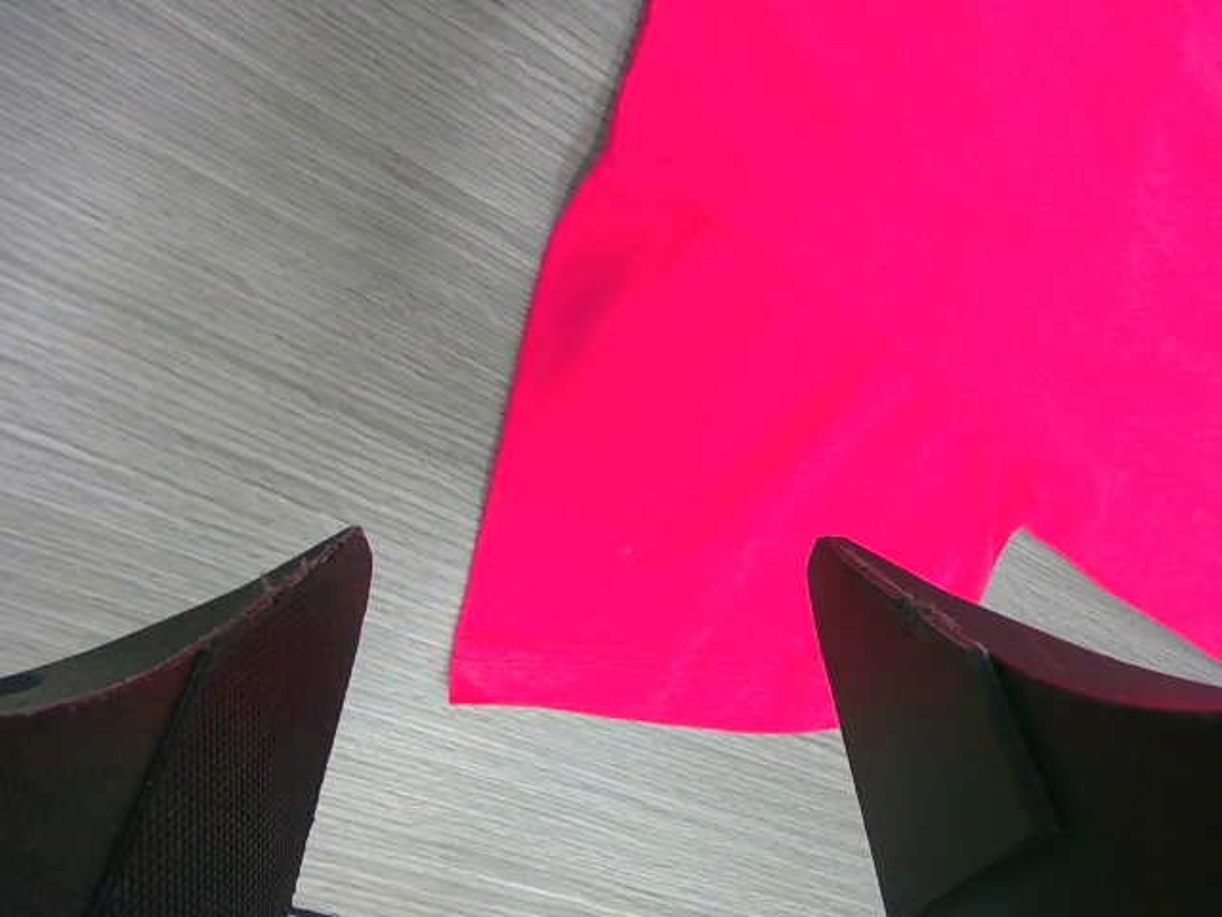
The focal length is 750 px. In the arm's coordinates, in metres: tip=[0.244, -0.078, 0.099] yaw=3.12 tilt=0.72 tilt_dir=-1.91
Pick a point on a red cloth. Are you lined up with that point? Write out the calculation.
Red cloth: at (881, 285)
Going straight down, the gripper lands at: (525, 467)
Gap right in the picture: about 0.117 m
Gap up in the picture: about 0.056 m
Picture right, in the arm's axes = (cos(yaw), sin(yaw)) = (cos(3.12), sin(3.12)) = (-1.000, 0.022)
Picture up, in the arm's axes = (-sin(yaw), cos(yaw)) = (-0.022, -1.000)
Move = gap right * picture right + gap up * picture up = 0.117 * (-1.000, 0.022) + 0.056 * (-0.022, -1.000) = (-0.118, -0.053) m
Goal = tip + move = (0.244, -0.078) + (-0.118, -0.053) = (0.126, -0.131) m
Length of the move = sqrt((-0.118)^2 + (-0.053)^2) = 0.129 m
Lined up (within 0.02 m)? 0.129 >= 0.02, so no
